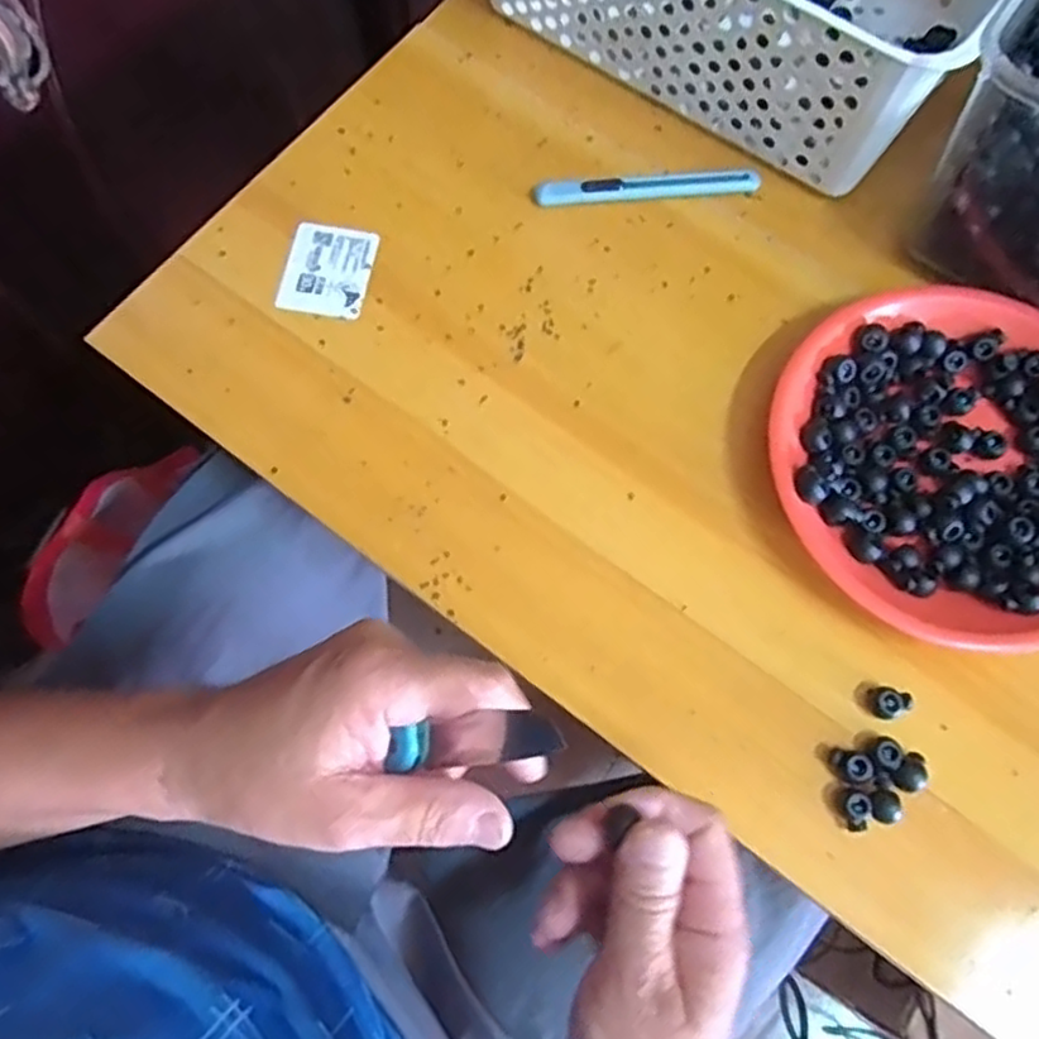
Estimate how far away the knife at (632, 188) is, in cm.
48.4
